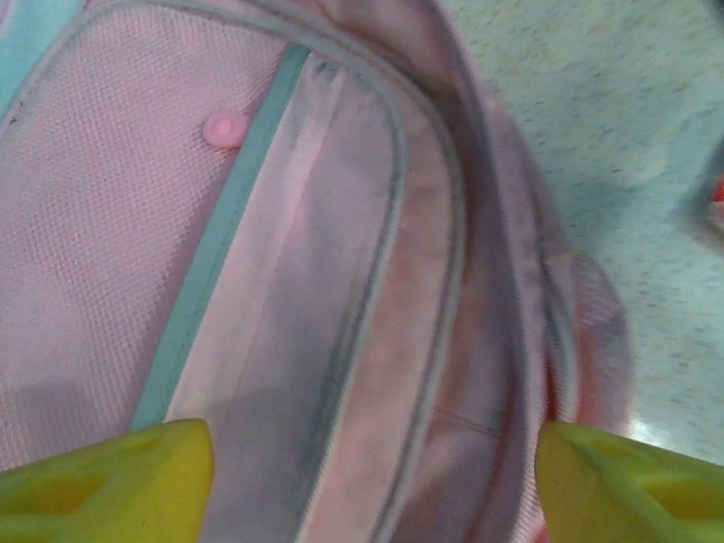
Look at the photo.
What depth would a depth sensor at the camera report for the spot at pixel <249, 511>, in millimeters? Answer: 146 millimeters
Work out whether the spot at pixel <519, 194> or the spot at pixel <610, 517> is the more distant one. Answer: The spot at pixel <519, 194>
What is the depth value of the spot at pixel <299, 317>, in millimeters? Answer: 155 millimeters
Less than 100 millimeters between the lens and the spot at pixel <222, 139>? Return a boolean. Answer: False
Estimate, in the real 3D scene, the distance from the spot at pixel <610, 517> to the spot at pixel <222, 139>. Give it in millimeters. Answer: 156 millimeters
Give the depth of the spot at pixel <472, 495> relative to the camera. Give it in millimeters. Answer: 165 millimeters
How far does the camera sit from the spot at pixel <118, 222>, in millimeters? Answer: 168 millimeters
